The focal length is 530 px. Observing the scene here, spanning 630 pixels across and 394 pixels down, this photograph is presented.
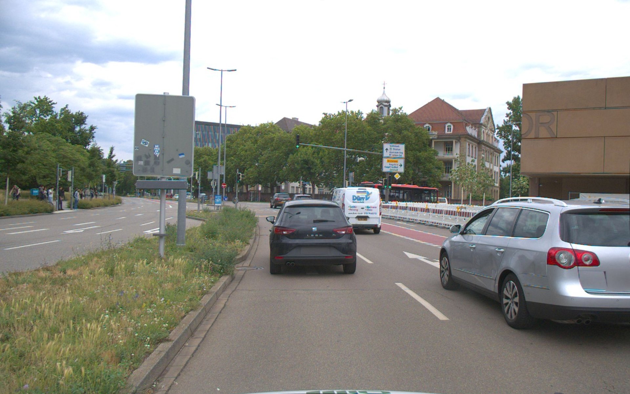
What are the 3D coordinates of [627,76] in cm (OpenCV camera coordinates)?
(1546, -563, 2663)

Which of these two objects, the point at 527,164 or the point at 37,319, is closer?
the point at 37,319

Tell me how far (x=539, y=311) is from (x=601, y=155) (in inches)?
976

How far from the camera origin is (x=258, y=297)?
7964 mm

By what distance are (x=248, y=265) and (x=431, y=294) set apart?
15.9ft

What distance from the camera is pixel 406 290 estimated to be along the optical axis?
862 centimetres

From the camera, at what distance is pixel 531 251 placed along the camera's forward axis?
594cm

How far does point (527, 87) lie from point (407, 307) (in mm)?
24985

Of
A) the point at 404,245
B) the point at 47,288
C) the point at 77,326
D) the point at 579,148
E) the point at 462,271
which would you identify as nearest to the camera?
the point at 77,326

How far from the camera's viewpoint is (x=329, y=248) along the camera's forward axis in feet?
31.2

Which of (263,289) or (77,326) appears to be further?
(263,289)

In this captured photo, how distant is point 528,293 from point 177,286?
185 inches

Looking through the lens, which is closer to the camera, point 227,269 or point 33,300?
point 33,300

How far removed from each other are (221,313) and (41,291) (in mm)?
2441

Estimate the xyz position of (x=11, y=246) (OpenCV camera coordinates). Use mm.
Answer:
(-8346, 1358, 14341)

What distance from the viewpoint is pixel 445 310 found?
276 inches

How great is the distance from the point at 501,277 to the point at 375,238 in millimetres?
13931

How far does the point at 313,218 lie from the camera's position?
963cm

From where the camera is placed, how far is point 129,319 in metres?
5.69

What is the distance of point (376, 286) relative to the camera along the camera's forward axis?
903 centimetres

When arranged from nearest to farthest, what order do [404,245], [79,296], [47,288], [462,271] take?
[79,296] < [47,288] < [462,271] < [404,245]

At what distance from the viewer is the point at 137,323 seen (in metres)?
5.51

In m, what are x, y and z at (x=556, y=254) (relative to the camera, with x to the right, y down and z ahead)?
(2.45, 0.60, 5.49)
